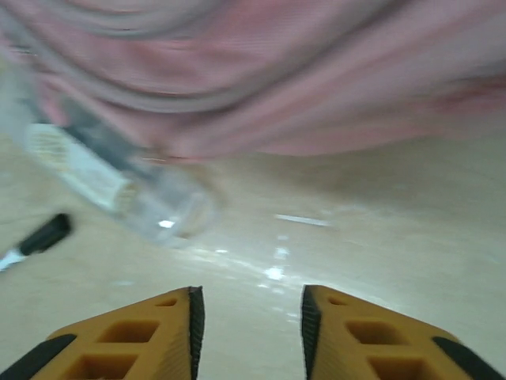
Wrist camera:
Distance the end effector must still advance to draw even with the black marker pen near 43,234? 3.7 inches forward.
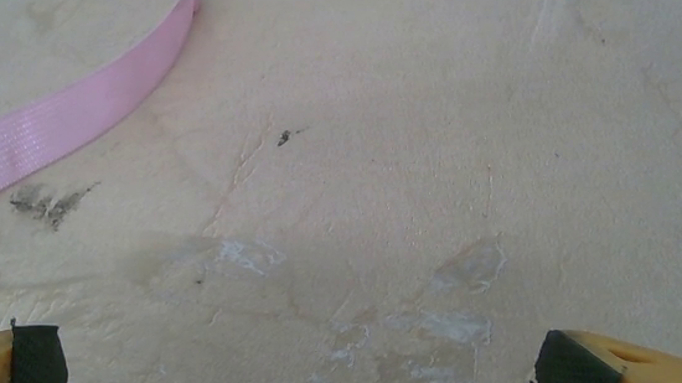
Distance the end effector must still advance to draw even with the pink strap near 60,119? 5.0 inches forward.
